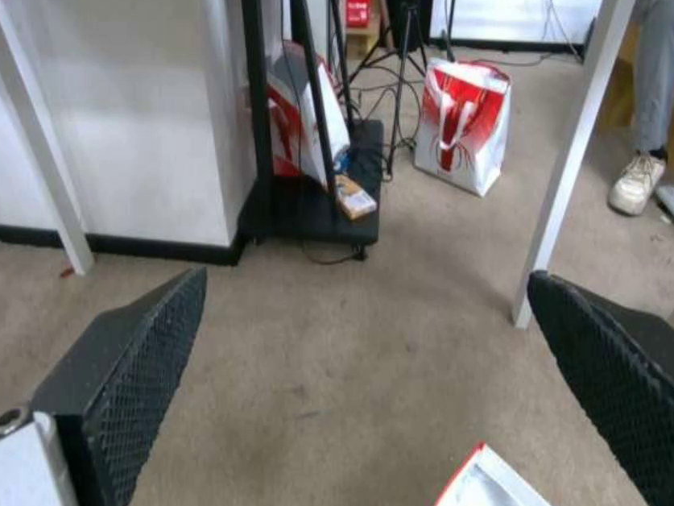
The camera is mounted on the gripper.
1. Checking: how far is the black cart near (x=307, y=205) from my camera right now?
1207 mm
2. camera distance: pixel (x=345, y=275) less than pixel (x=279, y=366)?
no
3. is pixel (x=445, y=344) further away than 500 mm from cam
yes
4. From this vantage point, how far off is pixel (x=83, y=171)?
1048 mm
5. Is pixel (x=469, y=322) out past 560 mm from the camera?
yes
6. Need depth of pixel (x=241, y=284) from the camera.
1084 mm
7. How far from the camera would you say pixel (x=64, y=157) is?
1031 mm
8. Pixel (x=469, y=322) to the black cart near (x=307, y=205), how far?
537 mm
